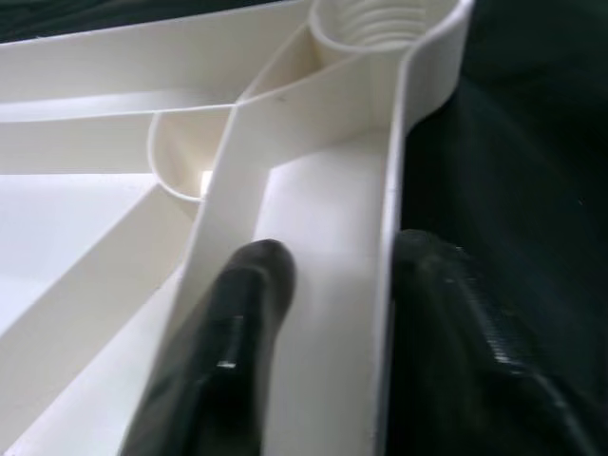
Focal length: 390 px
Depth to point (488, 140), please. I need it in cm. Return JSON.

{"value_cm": 14.2}

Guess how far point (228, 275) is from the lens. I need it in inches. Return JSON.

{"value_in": 3.0}

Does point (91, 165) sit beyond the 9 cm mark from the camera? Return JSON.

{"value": true}

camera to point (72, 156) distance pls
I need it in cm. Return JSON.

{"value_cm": 19.1}

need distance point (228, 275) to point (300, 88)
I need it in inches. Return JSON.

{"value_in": 3.3}

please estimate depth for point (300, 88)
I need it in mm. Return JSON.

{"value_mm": 135}

